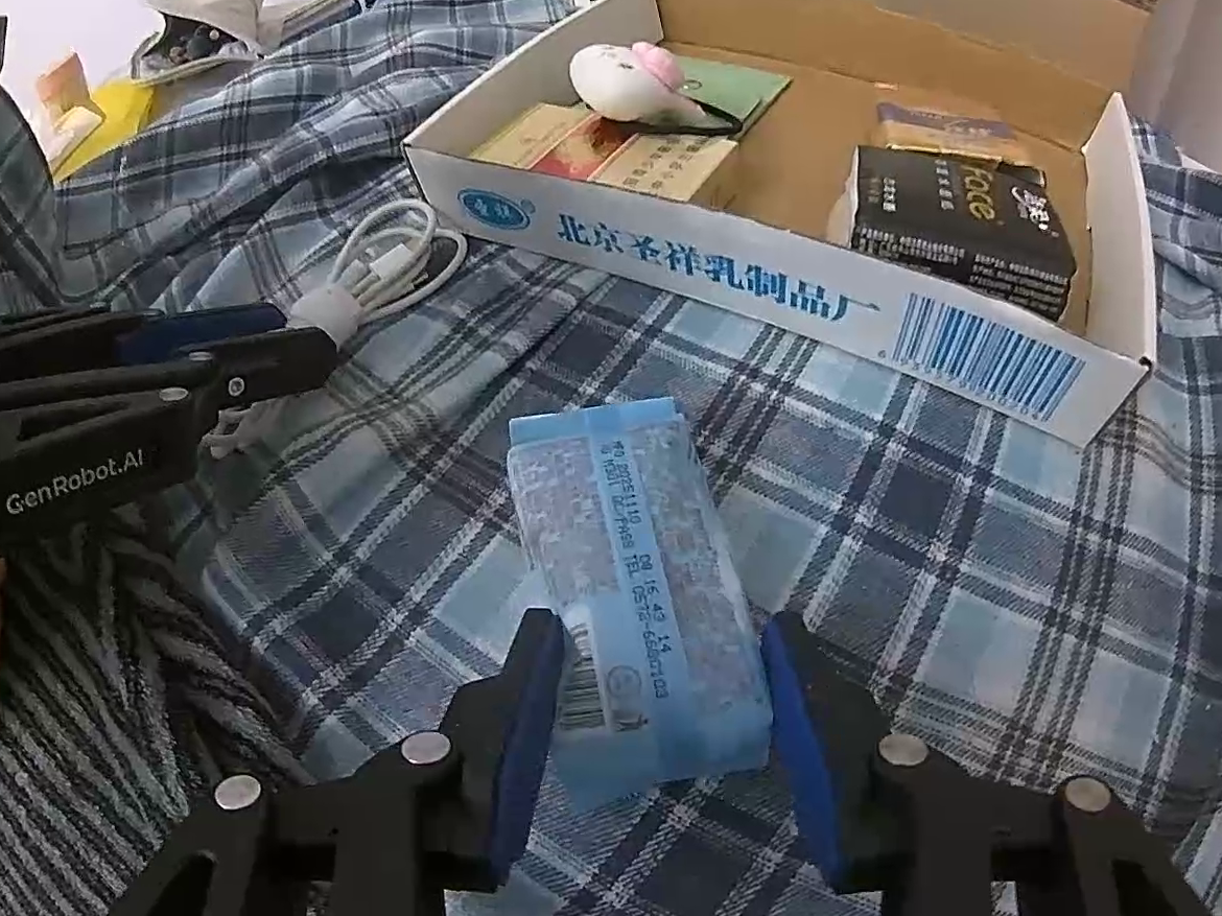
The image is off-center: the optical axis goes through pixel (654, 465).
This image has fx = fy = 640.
Input: Give me the signed offset of the light blue tissue pack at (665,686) from the camera along each of the axes x right, y down, z forward, in inches.
Output: (0.1, 1.5, 4.2)
